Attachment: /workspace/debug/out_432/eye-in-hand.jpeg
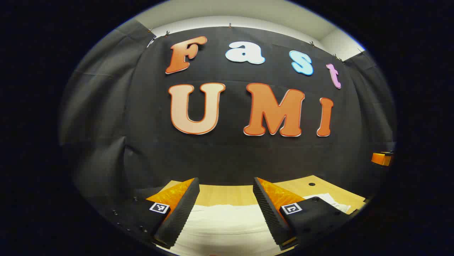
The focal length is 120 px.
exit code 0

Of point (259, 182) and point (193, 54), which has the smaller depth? point (259, 182)
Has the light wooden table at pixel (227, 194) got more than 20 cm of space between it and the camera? Yes
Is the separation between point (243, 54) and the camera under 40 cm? No
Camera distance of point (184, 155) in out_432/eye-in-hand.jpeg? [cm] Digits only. 60.9
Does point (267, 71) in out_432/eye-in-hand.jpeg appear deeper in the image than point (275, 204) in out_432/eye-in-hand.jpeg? Yes
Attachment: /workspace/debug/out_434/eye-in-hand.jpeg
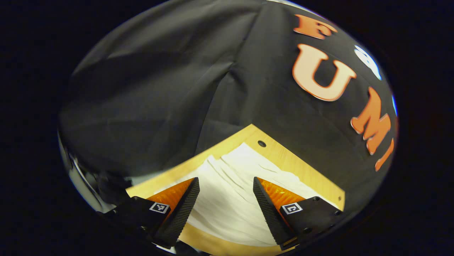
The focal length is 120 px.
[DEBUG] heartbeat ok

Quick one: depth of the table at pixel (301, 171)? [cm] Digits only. 46.6
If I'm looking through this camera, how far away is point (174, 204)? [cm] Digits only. 7.7
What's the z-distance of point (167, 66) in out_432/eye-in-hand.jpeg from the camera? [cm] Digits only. 58.1
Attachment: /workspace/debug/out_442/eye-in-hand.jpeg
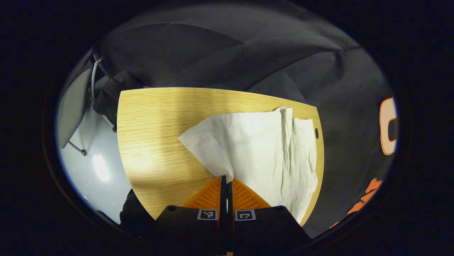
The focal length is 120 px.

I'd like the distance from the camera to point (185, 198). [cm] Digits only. 12.2
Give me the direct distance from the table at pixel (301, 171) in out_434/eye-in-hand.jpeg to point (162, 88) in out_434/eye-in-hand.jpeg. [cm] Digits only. 82.5
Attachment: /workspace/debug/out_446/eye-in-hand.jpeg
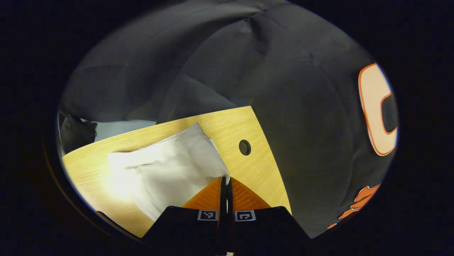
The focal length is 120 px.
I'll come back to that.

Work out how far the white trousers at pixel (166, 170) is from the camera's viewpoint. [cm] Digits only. 17.0
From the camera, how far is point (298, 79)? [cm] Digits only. 24.0
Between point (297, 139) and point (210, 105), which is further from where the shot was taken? point (210, 105)
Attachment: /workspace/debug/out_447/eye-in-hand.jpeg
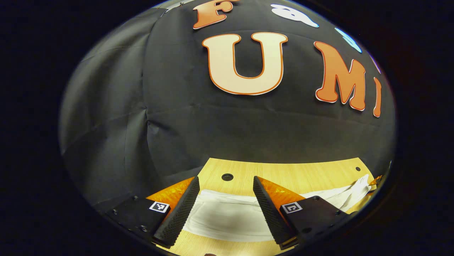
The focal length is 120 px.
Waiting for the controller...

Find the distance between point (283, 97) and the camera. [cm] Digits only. 28.1
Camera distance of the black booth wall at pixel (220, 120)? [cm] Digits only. 37.1
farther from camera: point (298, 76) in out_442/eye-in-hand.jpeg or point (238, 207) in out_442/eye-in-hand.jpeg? point (298, 76) in out_442/eye-in-hand.jpeg
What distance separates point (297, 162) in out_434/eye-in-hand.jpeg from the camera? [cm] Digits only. 52.5
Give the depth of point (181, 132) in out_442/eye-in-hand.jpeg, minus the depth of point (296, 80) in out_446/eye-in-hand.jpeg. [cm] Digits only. -10.4
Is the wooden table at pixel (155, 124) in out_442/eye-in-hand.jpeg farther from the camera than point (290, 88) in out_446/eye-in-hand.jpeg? No
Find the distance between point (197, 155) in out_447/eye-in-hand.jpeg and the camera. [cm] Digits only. 45.5
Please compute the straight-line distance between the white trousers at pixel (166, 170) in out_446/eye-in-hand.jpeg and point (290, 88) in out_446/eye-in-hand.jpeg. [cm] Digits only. 37.3
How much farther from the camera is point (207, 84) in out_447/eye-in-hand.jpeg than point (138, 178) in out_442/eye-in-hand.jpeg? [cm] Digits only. 23.0
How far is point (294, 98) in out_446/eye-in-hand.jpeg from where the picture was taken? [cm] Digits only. 27.1
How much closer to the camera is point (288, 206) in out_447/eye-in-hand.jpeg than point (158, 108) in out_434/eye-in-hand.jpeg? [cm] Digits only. 41.6
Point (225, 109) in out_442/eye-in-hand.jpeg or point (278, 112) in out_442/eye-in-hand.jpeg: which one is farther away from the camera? point (278, 112) in out_442/eye-in-hand.jpeg
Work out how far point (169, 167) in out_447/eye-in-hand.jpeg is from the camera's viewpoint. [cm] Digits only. 47.3
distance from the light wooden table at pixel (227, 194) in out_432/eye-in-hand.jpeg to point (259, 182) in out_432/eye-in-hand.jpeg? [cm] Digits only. 48.6
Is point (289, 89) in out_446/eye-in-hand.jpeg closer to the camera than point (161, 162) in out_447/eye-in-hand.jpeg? Yes
